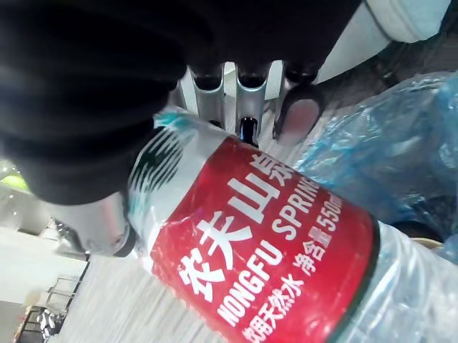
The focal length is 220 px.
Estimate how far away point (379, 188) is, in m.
0.266
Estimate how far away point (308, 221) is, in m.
0.068
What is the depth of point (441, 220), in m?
0.275
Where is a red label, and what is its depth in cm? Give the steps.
Position in the image: (265, 244)
Opposite edges: (177, 207), (348, 306)
Size in the image = sqrt((348 - 177)^2 + (306 - 207)^2) = 198 px
Physical size: about 5.7 cm
Depth = focal length * physical size / size in the image = 220 * 5.7 / 198 = 6.3 cm
